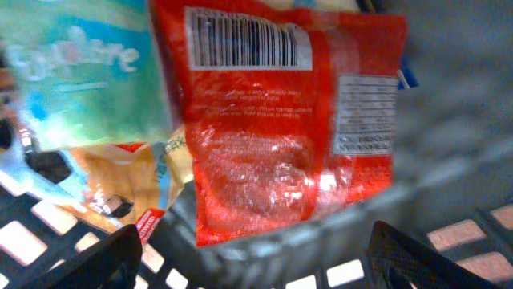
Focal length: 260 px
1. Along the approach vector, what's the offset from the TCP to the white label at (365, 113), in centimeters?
about 2.8 cm
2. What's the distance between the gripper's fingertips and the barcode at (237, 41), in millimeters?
about 70 mm
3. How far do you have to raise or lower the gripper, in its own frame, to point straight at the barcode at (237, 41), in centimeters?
up by 6.5 cm
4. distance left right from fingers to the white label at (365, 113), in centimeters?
right by 4.4 cm
